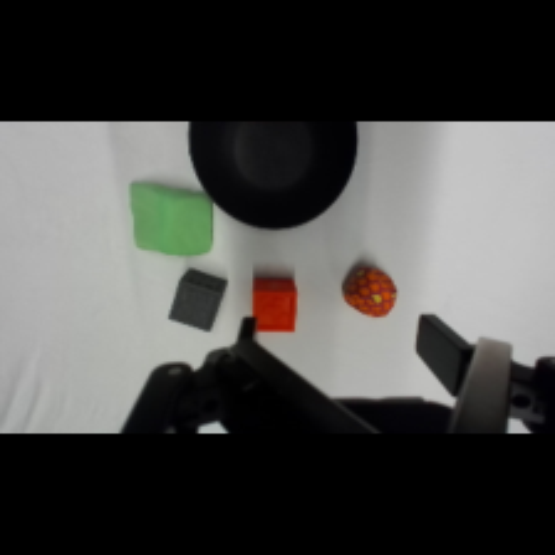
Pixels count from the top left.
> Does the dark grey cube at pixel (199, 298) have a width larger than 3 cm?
Yes
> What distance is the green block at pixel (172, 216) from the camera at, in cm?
That's 35 cm.
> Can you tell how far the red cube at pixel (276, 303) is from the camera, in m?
Maybe 0.38 m.
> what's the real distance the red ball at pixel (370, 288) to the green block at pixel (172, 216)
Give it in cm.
roughly 25 cm
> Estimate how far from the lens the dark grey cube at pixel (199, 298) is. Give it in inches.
Roughly 15 in from the viewpoint.
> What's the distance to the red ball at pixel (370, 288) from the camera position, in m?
Roughly 0.37 m.
